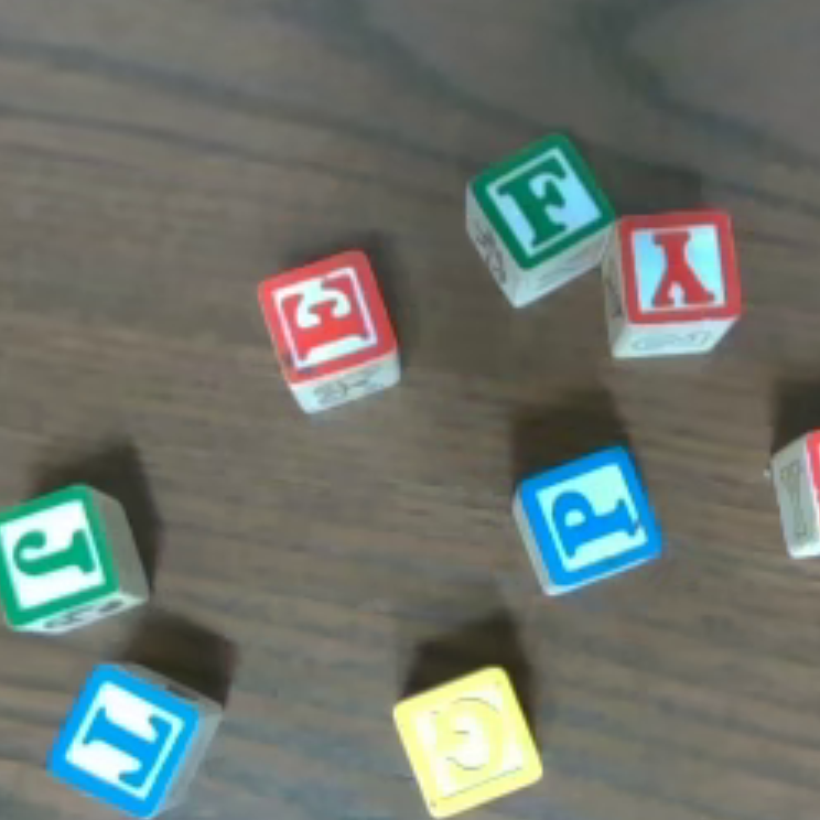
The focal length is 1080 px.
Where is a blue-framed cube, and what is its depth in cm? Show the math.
Position in the image: (123, 738)
Endpoints: (73, 709), (194, 770)
Apparent size = sqrt((194 - 73)^2 + (770 - 709)^2) = 136 px
True size ≈ 3.4 cm
Depth = focal length * true size / apparent size = 1080 * 3.4 / 136 = 27.0 cm
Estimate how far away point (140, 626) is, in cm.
30.1
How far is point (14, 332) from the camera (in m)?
0.310
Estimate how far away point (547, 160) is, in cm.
28.4
